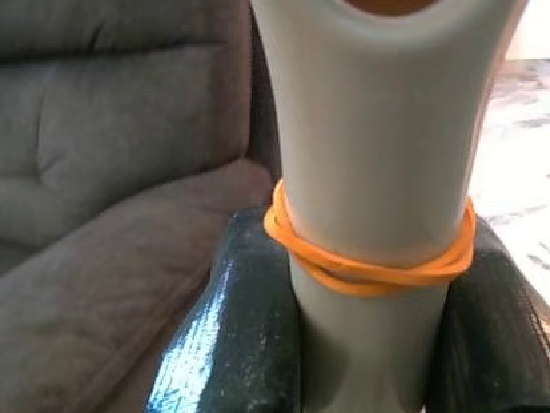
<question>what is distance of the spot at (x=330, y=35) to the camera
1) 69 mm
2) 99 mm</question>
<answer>1) 69 mm</answer>
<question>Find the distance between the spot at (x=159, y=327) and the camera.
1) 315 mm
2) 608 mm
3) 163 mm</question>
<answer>2) 608 mm</answer>
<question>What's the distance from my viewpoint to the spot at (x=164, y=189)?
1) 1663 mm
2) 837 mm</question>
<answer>2) 837 mm</answer>
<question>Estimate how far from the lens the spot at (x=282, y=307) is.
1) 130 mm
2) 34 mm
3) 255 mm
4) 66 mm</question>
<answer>4) 66 mm</answer>
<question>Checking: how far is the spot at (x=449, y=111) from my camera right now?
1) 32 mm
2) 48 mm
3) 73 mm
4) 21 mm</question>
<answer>3) 73 mm</answer>
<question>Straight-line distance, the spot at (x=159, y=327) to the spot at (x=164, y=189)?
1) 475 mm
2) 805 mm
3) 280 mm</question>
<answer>3) 280 mm</answer>
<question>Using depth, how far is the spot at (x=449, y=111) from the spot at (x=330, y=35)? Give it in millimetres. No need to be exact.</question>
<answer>19 mm</answer>
